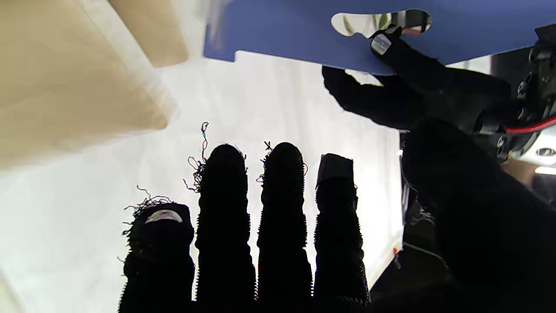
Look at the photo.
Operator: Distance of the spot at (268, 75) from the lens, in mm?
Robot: 530mm
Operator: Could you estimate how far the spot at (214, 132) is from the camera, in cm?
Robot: 45.9cm
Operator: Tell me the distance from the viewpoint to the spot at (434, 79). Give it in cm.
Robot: 20.4cm
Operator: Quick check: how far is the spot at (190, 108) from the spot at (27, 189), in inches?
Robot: 9.8in
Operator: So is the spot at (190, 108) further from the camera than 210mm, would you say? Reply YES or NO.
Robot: YES
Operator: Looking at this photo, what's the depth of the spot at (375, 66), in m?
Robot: 0.229m
